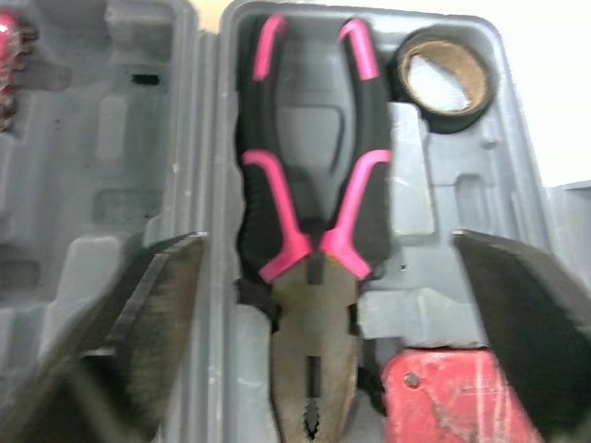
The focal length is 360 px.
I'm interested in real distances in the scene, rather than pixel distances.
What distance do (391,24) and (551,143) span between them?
86 millimetres

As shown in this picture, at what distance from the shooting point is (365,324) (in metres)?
0.123

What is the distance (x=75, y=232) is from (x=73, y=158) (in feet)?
0.094

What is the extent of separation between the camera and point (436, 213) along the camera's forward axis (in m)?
0.136

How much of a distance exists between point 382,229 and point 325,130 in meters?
0.047

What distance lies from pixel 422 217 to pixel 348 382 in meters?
0.064

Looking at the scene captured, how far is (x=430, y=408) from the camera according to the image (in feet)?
0.362

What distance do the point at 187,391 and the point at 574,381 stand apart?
9.3 centimetres

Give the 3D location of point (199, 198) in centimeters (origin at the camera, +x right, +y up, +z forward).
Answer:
(-3.2, 0.8, 12.1)

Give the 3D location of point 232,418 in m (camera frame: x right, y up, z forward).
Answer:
(-0.019, -0.058, 0.106)

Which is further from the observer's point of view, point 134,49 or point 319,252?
point 134,49

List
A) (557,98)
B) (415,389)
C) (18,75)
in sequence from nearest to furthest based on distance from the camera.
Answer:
(415,389), (18,75), (557,98)

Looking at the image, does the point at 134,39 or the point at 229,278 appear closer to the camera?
the point at 229,278

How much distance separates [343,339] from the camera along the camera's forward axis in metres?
0.114

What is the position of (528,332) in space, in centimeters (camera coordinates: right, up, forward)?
(4.4, -2.1, 6.8)

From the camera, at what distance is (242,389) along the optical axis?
11.1 centimetres

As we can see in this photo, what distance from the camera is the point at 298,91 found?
145 millimetres

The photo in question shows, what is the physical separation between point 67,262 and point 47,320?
0.018 m

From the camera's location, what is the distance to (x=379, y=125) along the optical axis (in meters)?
0.128

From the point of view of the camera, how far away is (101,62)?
0.144 m

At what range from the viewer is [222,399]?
4.22 inches

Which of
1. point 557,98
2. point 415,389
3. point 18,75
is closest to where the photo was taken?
point 415,389

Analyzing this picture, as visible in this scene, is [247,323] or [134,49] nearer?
[247,323]
